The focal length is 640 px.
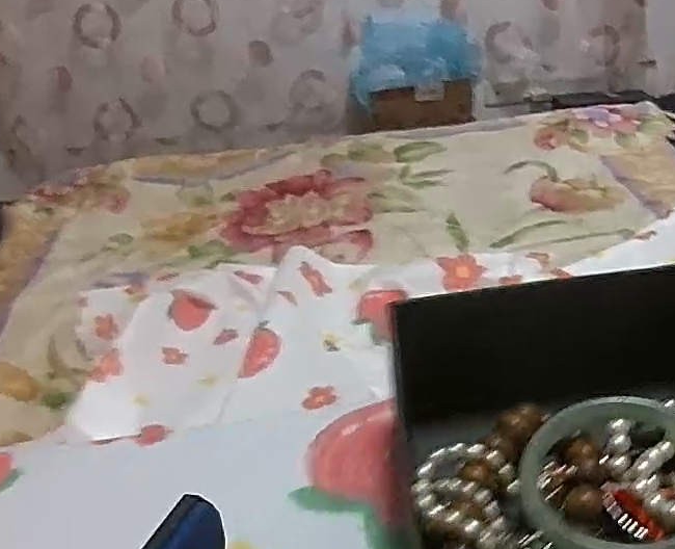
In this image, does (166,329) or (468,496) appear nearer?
(468,496)

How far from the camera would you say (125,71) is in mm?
1894

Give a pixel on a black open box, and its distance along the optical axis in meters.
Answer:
(556, 339), 0.243 meters

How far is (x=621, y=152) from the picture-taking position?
111.6 centimetres

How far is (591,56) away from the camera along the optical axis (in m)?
1.89

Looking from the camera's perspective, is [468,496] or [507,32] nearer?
[468,496]

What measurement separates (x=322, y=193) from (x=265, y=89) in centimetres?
96.6

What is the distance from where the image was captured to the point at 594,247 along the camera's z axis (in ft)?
2.74

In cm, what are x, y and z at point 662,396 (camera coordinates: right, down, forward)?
(13.8, 5.2, 24.6)

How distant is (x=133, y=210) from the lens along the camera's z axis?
1.16m

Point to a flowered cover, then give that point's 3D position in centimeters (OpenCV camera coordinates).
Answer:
(327,204), at (-1.9, -11.9, 109.5)

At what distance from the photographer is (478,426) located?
25.3 cm

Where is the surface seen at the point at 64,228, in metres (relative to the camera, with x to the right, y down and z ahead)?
(-0.506, -0.089, 1.100)

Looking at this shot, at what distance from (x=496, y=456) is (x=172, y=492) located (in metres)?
0.14

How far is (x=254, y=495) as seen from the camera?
0.812 ft

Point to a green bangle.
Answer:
[542, 464]

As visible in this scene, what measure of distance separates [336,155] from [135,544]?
106.3 cm

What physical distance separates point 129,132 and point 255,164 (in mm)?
931

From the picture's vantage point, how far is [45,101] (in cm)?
191.8

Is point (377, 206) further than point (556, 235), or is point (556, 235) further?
point (377, 206)
